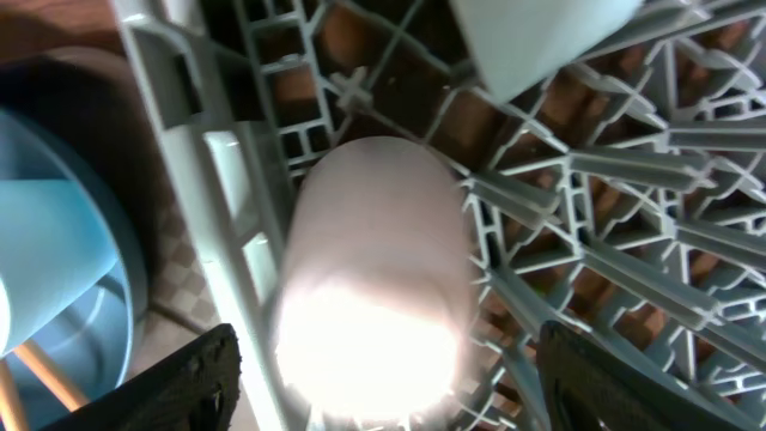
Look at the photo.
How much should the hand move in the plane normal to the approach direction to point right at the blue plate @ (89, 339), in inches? Move the gripper 7 in to the left and 4 in down.
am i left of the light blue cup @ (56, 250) Nope
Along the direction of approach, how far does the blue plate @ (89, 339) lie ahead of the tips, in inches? Approximately 4 in.
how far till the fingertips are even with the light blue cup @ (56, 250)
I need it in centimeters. I'd say 7 cm.
